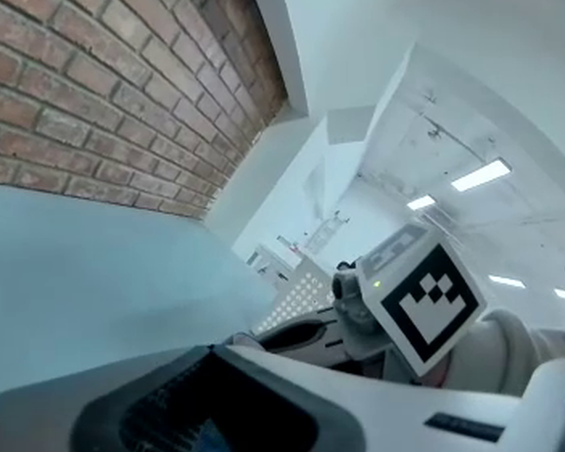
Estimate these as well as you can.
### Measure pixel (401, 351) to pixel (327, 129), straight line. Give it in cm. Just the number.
124.7

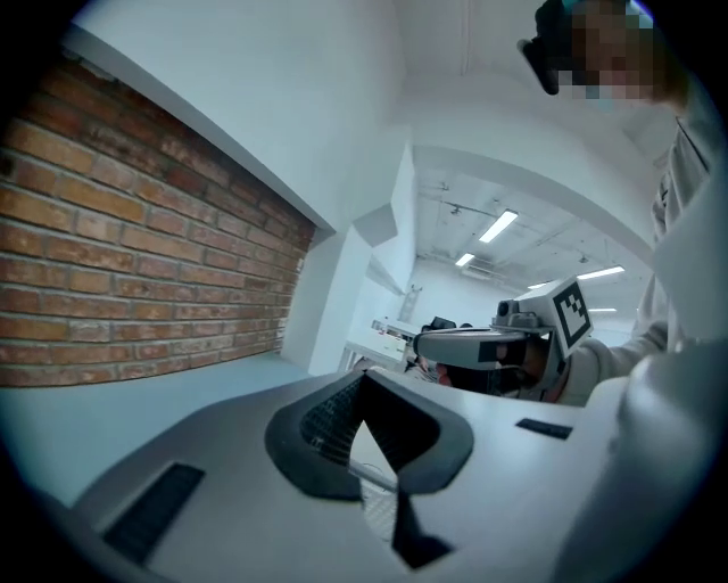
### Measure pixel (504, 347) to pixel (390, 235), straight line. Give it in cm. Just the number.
105.1

